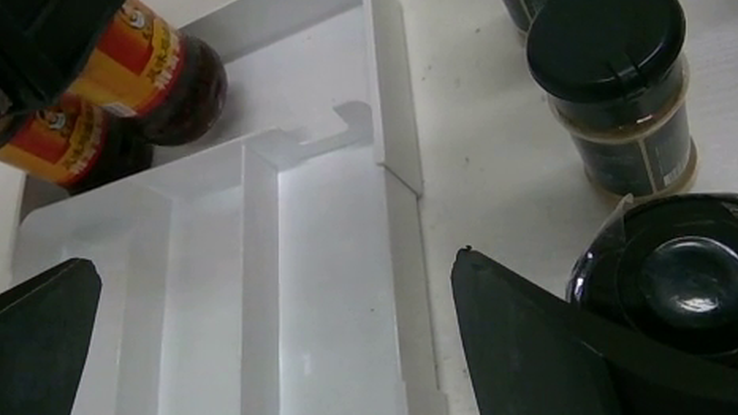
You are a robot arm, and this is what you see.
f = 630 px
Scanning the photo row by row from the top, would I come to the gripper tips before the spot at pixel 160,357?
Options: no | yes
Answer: yes
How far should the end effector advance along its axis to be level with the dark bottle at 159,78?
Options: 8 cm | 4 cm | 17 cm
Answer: 17 cm
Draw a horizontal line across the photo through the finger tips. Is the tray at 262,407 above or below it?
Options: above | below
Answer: below
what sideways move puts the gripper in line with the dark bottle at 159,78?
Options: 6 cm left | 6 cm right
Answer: 6 cm left
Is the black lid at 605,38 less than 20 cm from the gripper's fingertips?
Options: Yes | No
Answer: Yes
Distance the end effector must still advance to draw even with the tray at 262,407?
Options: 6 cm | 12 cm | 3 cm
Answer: 3 cm
